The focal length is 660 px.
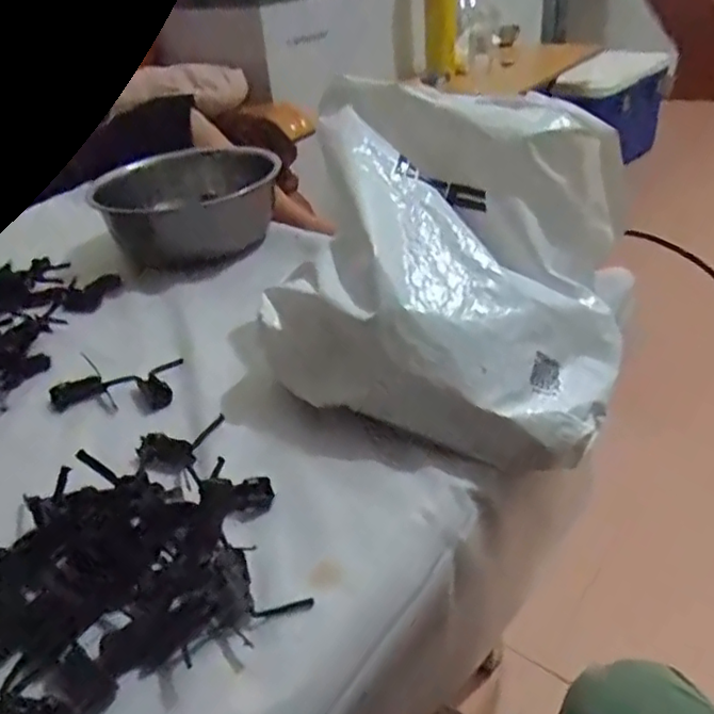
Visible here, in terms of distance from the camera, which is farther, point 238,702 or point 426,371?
point 426,371

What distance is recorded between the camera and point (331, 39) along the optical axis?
1.694 meters

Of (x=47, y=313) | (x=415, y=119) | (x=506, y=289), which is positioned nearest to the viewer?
(x=506, y=289)

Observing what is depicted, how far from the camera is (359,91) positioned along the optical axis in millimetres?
597

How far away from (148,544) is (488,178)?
0.383m

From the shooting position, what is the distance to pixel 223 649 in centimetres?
37.5

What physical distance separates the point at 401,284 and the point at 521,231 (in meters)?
0.124

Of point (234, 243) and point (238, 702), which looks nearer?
point (238, 702)

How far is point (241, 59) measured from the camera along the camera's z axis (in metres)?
1.672

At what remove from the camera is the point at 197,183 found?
37.09 inches

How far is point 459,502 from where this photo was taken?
0.462 metres

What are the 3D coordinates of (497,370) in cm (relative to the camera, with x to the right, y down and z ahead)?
(10.2, 1.0, 47.9)

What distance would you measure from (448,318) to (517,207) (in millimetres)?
125

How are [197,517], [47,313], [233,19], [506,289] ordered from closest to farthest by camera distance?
[197,517] → [506,289] → [47,313] → [233,19]

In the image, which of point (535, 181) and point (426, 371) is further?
point (535, 181)

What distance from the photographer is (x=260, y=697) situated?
1.158 feet

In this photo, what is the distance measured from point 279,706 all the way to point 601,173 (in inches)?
18.90

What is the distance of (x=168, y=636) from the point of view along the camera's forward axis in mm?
384

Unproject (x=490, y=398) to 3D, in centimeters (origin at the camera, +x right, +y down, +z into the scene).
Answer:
(9.6, 2.9, 47.2)

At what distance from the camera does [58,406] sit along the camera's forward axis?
580mm

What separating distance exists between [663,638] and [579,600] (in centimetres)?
8.1

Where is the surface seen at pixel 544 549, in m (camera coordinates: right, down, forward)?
(0.187, 0.192, 0.658)

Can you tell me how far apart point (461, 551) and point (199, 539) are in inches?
7.04
